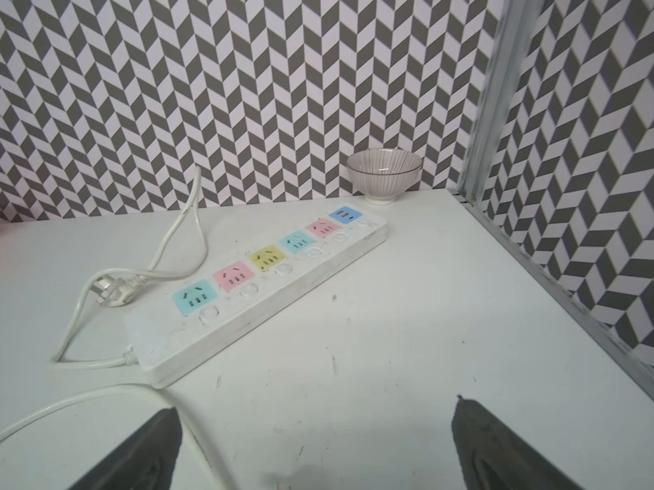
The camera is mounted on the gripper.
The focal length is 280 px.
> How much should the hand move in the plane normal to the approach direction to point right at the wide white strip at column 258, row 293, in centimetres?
Go 3.6 cm to the left and 6.7 cm down.
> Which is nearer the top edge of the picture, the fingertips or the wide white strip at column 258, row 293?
The wide white strip at column 258, row 293 is closer to the top edge than the fingertips.
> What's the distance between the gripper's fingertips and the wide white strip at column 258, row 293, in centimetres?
It's 18.8 cm.
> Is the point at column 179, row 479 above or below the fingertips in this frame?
The point at column 179, row 479 appears below the fingertips in the frame.
